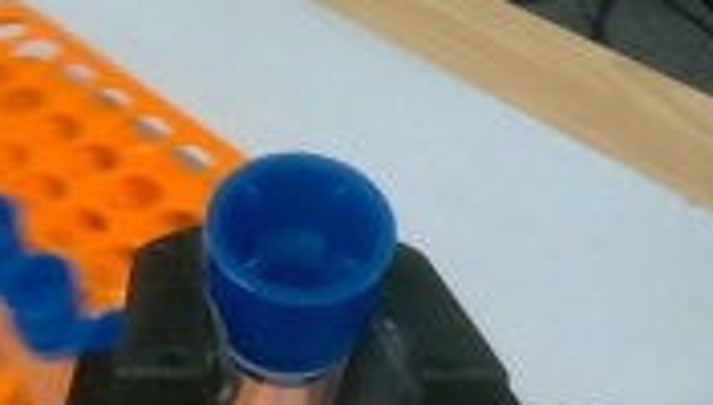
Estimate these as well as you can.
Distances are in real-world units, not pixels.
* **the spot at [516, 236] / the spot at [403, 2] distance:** 199 millimetres
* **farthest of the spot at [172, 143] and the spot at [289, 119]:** the spot at [289, 119]
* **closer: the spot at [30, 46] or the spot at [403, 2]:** the spot at [30, 46]
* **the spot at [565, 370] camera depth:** 307 millimetres
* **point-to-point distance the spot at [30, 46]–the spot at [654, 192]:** 253 millimetres
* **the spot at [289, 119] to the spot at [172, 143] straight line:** 98 millimetres
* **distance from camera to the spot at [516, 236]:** 350 millimetres
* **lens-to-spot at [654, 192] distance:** 374 millimetres
